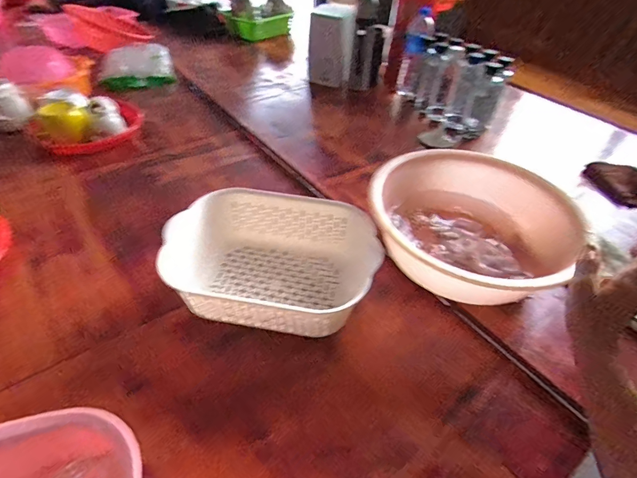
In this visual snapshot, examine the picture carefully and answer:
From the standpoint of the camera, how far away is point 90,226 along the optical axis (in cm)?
65.7

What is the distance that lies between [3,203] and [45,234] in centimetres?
13.1

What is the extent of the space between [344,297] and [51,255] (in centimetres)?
49.8

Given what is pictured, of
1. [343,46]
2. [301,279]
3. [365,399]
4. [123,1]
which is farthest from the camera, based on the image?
[123,1]

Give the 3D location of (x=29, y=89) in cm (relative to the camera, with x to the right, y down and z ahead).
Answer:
(-75.4, -38.9, 94.3)

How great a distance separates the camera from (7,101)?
0.83 metres

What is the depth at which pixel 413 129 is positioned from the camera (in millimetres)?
1067

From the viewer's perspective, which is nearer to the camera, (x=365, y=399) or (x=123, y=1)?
(x=365, y=399)

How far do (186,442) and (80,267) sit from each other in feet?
1.16

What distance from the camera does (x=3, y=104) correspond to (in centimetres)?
82.8

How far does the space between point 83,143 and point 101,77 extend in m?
0.39

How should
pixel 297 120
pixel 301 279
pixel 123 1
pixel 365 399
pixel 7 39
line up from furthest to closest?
pixel 123 1 → pixel 7 39 → pixel 297 120 → pixel 301 279 → pixel 365 399

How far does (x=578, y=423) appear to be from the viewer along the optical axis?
43.8cm

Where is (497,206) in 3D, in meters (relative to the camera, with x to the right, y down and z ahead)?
(0.333, -0.061, 0.674)

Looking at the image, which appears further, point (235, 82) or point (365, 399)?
point (235, 82)

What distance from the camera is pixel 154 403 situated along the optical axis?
444 mm

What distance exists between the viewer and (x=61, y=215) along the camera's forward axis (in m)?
0.68

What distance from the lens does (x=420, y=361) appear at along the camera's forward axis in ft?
1.68

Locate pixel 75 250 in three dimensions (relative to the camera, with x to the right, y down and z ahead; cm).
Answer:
(-41.6, 2.0, 62.0)

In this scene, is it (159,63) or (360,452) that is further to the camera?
(159,63)

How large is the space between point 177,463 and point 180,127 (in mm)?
815

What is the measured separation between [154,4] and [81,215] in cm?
142.2

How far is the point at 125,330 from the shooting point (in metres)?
0.51
